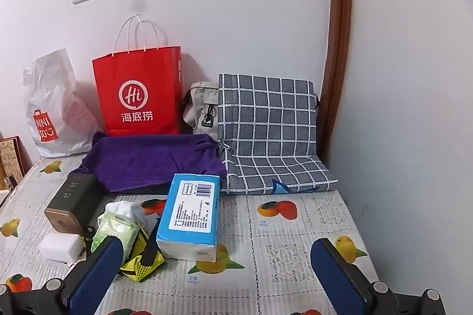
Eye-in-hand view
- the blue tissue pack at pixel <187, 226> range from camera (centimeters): 32.8
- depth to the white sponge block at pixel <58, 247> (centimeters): 29.5
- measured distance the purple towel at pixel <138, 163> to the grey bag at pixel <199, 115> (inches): 8.5
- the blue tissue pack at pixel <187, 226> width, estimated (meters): 0.089
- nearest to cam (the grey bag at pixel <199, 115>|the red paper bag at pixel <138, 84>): red paper bag
